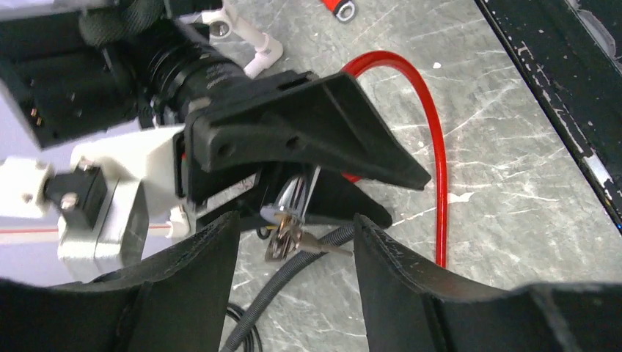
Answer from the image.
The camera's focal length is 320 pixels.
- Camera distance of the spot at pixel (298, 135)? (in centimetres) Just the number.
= 14.7
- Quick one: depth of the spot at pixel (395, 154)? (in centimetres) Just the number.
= 17.5
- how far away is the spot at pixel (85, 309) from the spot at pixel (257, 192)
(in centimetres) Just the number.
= 15.0
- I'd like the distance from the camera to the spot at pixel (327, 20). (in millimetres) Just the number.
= 526
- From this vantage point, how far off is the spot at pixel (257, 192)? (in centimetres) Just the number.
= 19.5
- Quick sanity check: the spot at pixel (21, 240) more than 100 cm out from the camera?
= No.
